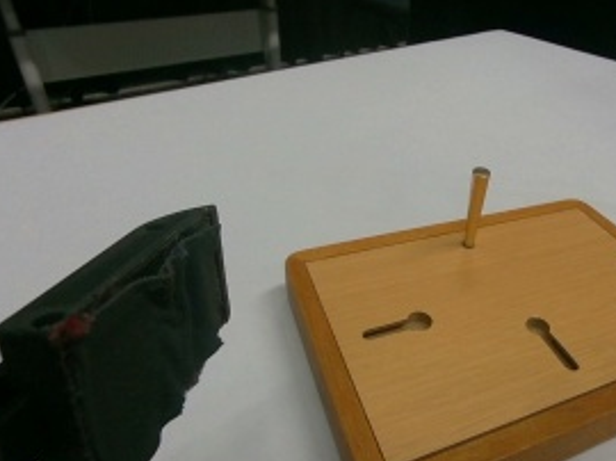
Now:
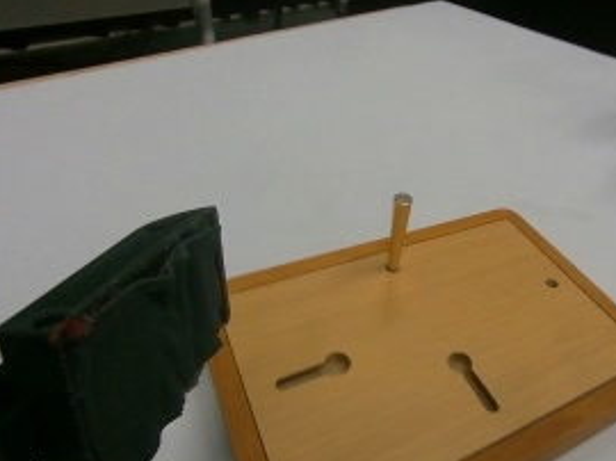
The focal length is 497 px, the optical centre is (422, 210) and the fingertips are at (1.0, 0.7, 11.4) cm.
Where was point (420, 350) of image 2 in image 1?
[499, 314]
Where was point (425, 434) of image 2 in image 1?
[507, 385]
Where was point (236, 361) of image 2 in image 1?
[325, 313]
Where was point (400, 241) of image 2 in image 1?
[475, 222]
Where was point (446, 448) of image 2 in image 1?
[528, 398]
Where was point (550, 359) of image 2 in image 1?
out of view
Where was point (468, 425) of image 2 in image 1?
[549, 380]
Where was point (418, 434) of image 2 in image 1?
[500, 385]
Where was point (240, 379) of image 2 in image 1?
[329, 328]
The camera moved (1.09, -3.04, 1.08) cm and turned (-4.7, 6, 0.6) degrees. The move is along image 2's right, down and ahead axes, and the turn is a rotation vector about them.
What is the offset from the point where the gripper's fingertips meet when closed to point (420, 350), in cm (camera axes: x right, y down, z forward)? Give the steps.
In image 1: (499, 314)
Lens distortion: small
Corrected for the turn = (499, 314) rotated by (4.7, -6, -0.6) degrees = (447, 271)
Disparity in y = 271 - 350 = -79 px
Pixels from centre = 271 - 210 = 61 px
Depth = (focal length · move down - pixels from centre · move ahead) / disparity = (497 · (-3.04) - 61 · 1.08) / (-79) = (-1510.88 - 65.88) / (-79) = -1576.76 / (-79) = 20.0 cm
Right of the camera = (x - centre x) · depth / focal length = (420 - 422) · 20.0 / 497 = -0.1 cm
Down from the camera = (y - centre y) · depth / focal length = (350 - 210) · 20.0 / 497 = 5.6 cm
Offset = (right, down, depth) - fingertips = (-0.1, 5.6, 20.0) - (1.0, 0.7, 11.4) = (-1.1, 4.9, 8.6) cm
Between the fingers? no
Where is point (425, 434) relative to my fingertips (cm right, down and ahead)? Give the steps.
In image 1: (507, 385)
Lens distortion: small
Corrected for the turn = (507, 385) rotated by (4.7, -6, -0.6) degrees = (454, 338)
Disparity in y = 338 - 434 = -96 px
Pixels from centre = 338 - 210 = 128 px
Depth = (focal length · move down - pixels from centre · move ahead) / disparity = (497 · (-3.04) - 128 · 1.08) / (-96) = (-1510.88 - 138.24) / (-96) = -1649.12 / (-96) = 17.2 cm
Right of the camera = (x - centre x) · depth / focal length = (425 - 422) · 17.2 / 497 = 0.1 cm
Down from the camera = (y - centre y) · depth / focal length = (434 - 210) · 17.2 / 497 = 7.8 cm
Offset = (right, down, depth) - fingertips = (0.1, 7.8, 17.2) - (1.0, 0.7, 11.4) = (-0.9, 7.1, 5.8) cm
Between the fingers? no
